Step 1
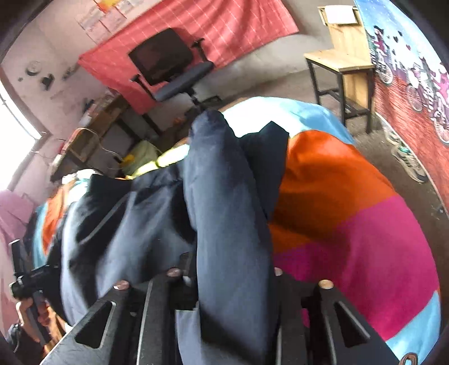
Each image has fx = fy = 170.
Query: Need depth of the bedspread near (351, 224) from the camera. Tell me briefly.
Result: 15.0 centimetres from the camera.
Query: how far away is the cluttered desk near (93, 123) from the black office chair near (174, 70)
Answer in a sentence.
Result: They're about 80.4 centimetres apart.
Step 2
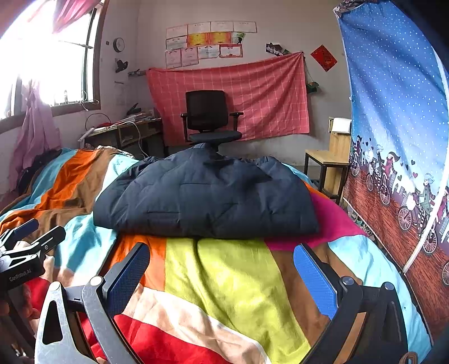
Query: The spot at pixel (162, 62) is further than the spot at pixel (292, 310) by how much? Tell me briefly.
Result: About 134.3 centimetres further away.
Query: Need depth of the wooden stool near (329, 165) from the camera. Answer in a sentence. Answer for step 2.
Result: It's 96.5 centimetres away.
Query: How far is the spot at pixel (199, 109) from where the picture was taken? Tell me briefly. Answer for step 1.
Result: About 133.4 centimetres from the camera.
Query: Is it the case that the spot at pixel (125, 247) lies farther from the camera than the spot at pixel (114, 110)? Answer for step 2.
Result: no
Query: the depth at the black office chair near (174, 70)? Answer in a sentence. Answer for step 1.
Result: Its depth is about 114.7 centimetres.
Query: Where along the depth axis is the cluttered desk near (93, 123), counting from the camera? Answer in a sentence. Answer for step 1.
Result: Its depth is about 87.4 centimetres.
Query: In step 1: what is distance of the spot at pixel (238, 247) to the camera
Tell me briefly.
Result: 8.3 centimetres from the camera.
